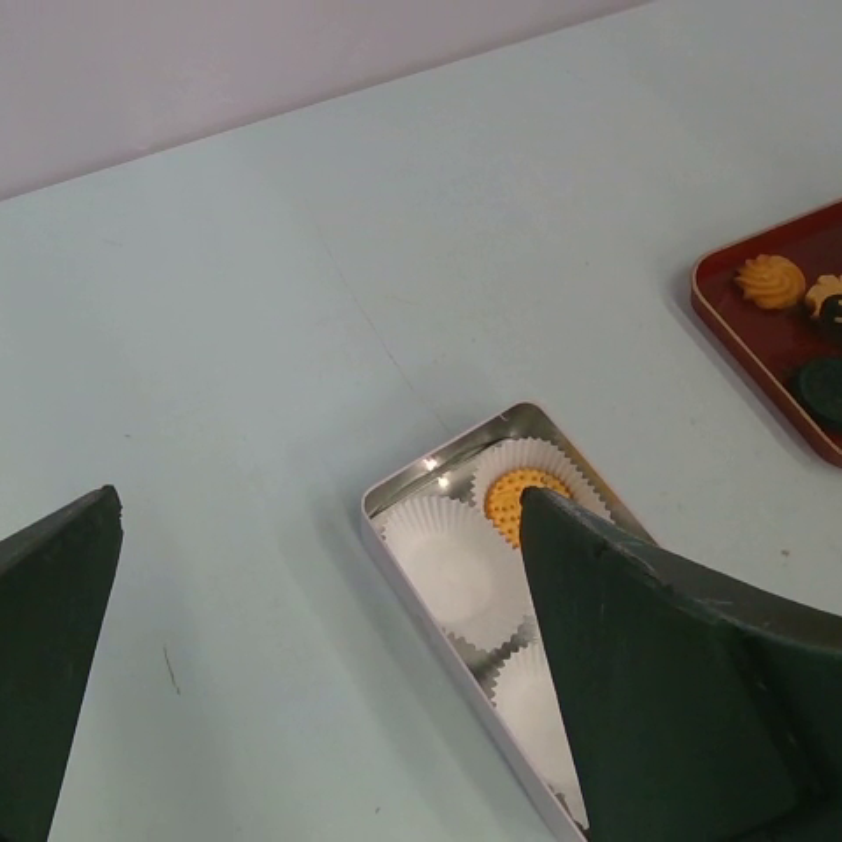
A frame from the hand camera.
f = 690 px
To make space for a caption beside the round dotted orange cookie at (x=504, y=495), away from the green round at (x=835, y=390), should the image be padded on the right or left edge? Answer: Left.
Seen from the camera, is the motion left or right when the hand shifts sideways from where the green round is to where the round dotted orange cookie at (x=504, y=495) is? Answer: Left.
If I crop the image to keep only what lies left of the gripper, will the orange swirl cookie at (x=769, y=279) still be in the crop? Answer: No.
